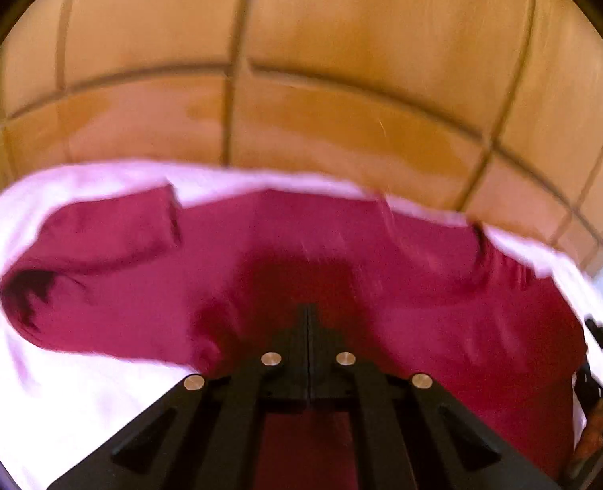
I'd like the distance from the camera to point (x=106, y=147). 319 millimetres
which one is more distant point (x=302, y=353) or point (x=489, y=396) point (x=489, y=396)
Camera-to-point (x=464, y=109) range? 274 millimetres
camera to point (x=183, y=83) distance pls 271 millimetres
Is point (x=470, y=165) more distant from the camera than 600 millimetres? no
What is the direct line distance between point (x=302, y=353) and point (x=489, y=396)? 169 millimetres
